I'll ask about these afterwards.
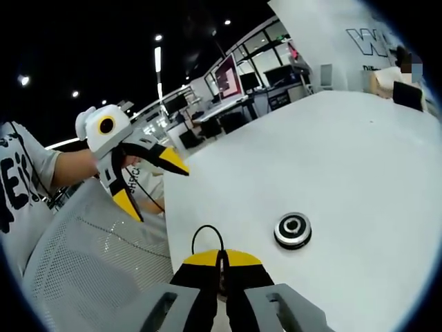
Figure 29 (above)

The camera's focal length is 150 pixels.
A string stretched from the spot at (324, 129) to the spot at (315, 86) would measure 1.52 m.
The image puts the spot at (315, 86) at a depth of 1.19 m.
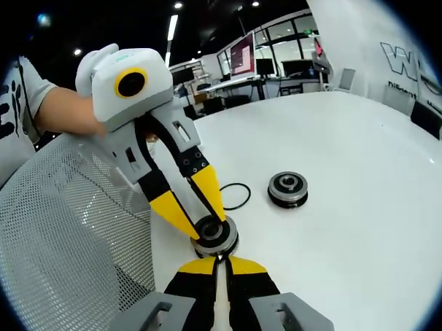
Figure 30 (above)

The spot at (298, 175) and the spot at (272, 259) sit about 0.09 m from each other.
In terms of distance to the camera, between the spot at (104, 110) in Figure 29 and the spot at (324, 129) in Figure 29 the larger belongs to the spot at (324, 129) in Figure 29.
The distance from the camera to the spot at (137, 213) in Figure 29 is 0.15 m.
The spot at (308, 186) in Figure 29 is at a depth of 0.19 m.
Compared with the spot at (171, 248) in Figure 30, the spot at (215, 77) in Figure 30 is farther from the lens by 3.12 m.
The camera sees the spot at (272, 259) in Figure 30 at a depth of 0.10 m.
